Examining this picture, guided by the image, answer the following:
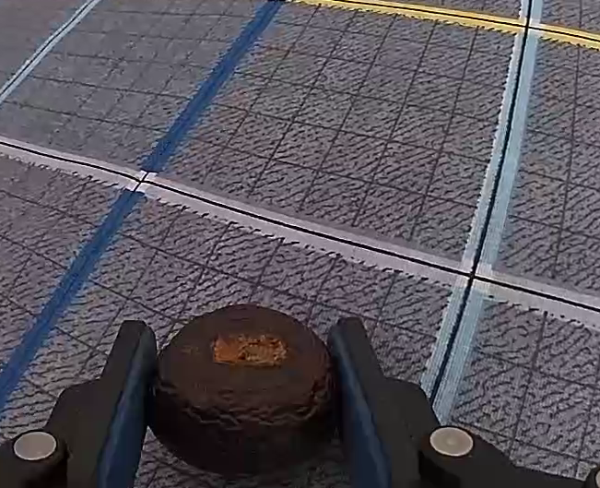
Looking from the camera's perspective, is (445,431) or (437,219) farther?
(437,219)

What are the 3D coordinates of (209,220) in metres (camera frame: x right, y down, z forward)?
(-0.026, -0.007, 0.163)

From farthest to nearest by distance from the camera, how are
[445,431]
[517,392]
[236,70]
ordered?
[236,70], [517,392], [445,431]

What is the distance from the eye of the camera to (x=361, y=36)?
0.20 meters

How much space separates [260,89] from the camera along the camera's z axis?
0.630ft

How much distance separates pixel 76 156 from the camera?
0.621 ft

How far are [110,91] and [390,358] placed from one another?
151 millimetres

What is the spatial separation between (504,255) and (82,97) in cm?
16.8

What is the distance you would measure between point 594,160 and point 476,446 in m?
0.11

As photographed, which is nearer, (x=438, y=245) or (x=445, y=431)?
(x=445, y=431)

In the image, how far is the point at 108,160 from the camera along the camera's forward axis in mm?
184

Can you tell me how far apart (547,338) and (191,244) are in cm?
9.8

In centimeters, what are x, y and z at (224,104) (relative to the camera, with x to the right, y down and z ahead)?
(-2.6, -4.8, 19.1)

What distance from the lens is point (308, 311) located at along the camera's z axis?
5.57 inches

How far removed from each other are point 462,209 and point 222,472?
9.2cm

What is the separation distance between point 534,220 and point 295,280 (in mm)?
66

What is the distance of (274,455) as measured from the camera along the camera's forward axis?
10.3cm

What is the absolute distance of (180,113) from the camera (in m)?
0.19

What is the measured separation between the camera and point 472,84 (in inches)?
7.02

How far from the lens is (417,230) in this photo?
15.0cm

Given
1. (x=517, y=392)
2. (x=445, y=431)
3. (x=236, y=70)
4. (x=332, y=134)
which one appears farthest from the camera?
(x=236, y=70)

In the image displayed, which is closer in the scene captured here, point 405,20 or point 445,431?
point 445,431

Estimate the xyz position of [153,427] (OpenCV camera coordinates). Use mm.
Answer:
(-28, 37, 105)
